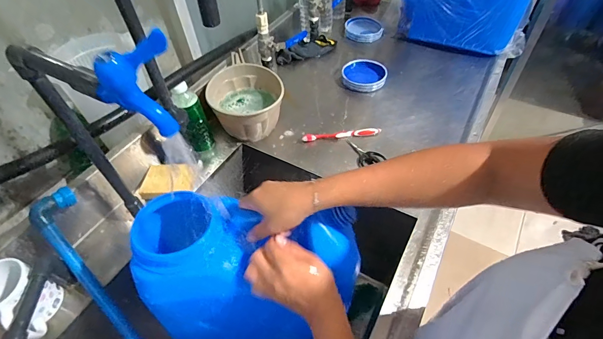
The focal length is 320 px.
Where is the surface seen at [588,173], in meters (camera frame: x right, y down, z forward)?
(0.255, 0.004, 0.287)

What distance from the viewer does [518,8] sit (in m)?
0.83

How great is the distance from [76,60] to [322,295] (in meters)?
0.60

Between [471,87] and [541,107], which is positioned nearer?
[471,87]

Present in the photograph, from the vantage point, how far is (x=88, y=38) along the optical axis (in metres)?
0.61

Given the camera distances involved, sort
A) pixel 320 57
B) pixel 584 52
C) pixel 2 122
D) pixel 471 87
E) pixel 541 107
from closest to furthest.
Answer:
pixel 2 122, pixel 471 87, pixel 320 57, pixel 541 107, pixel 584 52

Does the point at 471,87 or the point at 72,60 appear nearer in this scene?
the point at 72,60

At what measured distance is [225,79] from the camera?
78.4cm

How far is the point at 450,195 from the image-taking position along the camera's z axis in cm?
38.2

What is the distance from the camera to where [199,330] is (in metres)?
0.51

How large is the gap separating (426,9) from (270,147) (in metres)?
0.59

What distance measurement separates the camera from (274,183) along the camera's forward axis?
1.455 feet

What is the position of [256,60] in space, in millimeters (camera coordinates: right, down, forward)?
(-120, -291, 860)

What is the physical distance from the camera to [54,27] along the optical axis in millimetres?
574

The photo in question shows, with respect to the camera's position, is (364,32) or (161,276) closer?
(161,276)

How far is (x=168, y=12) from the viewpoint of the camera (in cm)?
74.3

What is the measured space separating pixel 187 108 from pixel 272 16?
498 mm

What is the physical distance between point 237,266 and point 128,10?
0.39 metres

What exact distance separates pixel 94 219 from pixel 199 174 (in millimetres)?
215

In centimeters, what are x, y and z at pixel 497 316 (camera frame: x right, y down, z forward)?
(15.6, 11.8, 25.7)

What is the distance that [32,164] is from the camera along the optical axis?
478 mm

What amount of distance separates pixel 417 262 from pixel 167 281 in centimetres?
40.2

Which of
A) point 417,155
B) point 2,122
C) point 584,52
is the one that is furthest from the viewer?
point 584,52
